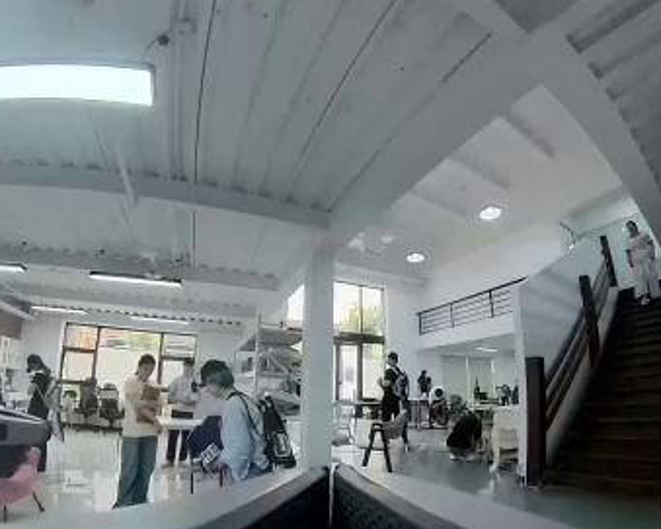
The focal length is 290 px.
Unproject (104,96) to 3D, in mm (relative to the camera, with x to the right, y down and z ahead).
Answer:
(-993, -796, 1099)

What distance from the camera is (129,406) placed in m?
2.305

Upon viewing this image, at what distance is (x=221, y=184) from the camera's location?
8.000 ft

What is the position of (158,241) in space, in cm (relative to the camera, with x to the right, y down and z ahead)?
(-202.7, -33.7, 329.5)

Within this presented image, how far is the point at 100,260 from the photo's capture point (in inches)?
137.79

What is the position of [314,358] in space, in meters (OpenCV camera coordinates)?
(-0.145, 0.838, 2.559)

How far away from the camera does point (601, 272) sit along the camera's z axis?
423.2cm

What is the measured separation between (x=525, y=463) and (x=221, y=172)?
383.8cm

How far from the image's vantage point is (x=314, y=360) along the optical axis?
2.553 meters

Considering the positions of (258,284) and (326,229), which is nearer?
(326,229)

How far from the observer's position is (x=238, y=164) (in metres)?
2.239

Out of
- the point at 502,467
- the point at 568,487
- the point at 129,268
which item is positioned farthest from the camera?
the point at 129,268

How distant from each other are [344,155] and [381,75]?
678 millimetres

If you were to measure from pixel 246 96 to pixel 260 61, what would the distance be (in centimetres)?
25.7

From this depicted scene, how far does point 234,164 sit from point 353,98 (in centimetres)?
103.7

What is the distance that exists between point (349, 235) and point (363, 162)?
68.2 centimetres

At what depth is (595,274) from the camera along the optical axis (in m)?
4.216

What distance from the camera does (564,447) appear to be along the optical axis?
2.199m

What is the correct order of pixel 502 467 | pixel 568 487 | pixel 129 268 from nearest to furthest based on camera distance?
pixel 568 487, pixel 502 467, pixel 129 268

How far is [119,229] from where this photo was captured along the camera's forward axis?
9.819ft

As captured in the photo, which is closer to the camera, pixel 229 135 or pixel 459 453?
pixel 229 135

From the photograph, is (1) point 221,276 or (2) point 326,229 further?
(1) point 221,276

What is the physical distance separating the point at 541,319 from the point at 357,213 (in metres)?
2.395
